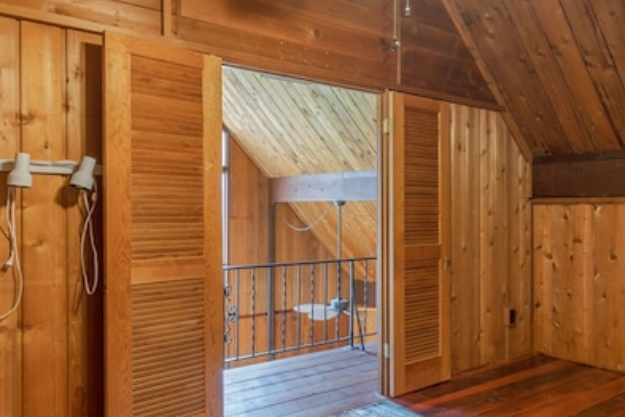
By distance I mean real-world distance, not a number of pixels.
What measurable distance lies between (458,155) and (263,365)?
2061mm

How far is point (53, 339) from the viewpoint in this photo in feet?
7.64

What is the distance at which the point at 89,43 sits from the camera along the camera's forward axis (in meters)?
2.42

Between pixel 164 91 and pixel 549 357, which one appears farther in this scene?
pixel 549 357

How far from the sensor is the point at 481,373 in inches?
150

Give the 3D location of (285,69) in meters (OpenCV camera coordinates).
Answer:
(-0.14, -0.73, 2.95)

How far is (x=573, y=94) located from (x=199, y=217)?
2643mm

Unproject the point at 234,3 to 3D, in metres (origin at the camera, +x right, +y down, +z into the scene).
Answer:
(-0.38, -1.01, 2.79)

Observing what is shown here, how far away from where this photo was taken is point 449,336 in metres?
3.64

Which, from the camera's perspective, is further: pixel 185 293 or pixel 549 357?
pixel 549 357

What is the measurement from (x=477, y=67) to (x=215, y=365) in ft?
8.88

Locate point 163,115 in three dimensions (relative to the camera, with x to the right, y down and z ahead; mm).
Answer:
(-665, -414, 2519)

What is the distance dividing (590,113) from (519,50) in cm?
68

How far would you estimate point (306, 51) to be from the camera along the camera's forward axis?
3041 millimetres

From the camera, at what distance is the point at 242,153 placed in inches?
292

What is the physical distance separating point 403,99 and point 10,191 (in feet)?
7.22

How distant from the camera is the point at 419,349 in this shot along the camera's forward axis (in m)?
3.49

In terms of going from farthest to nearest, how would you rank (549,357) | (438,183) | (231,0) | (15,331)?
(549,357) > (438,183) > (231,0) > (15,331)

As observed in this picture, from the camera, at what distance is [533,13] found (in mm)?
3386

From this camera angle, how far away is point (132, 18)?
8.25ft

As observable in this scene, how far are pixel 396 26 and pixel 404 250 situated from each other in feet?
4.54

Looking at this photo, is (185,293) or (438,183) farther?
(438,183)

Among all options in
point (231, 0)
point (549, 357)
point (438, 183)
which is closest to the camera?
point (231, 0)
